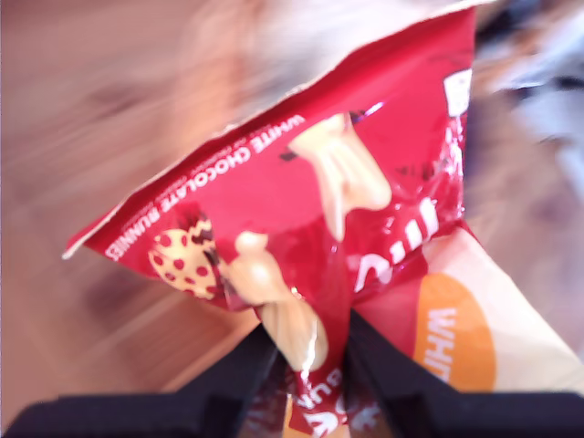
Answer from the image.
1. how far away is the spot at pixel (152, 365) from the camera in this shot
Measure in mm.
About 259 mm from the camera.
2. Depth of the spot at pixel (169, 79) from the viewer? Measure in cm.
34 cm from the camera.
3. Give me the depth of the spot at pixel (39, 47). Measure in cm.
It's 31 cm away.
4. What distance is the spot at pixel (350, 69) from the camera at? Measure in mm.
Roughly 98 mm.
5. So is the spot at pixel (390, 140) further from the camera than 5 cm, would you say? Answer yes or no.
Yes.
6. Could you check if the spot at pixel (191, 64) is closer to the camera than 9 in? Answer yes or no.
No.
